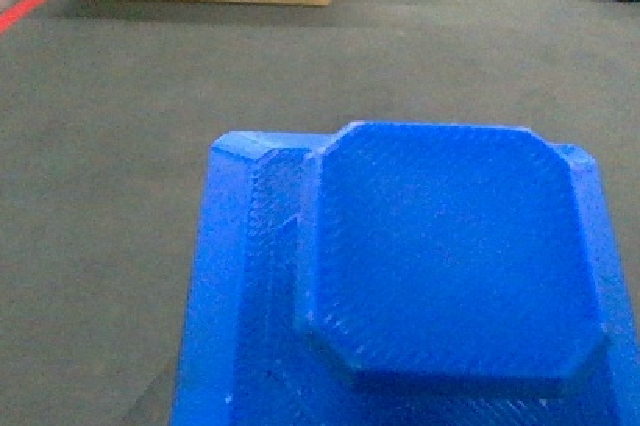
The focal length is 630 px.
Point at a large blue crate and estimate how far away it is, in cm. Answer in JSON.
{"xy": [381, 237], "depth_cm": 6.5}
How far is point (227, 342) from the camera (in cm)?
6.4
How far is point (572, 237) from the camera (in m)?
0.066
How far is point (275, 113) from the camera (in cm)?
74.2
